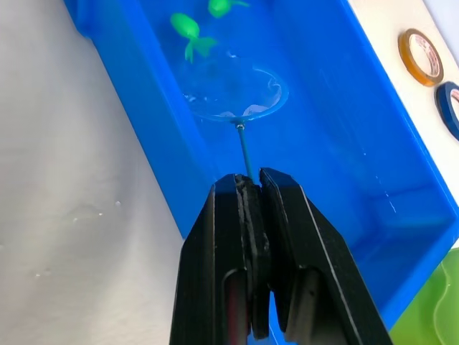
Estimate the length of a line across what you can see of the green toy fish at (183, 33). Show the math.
Real span ≈ 3.5 cm
Endpoints: (171, 22), (206, 55)
Span in pixels = √((206 - 171)² + (55 - 22)²) = 48 px
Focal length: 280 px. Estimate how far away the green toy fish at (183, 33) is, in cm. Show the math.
Depth = focal length × real span / span in pixels = 280 × 3.5 / 48 = 20.4 cm
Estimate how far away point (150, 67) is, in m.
0.131
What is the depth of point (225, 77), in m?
0.202
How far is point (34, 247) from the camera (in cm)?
15.3
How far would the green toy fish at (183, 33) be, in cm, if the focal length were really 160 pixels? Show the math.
Depth = focal length × real span / span in pixels = 160 × 3.5 / 48 = 11.7 cm
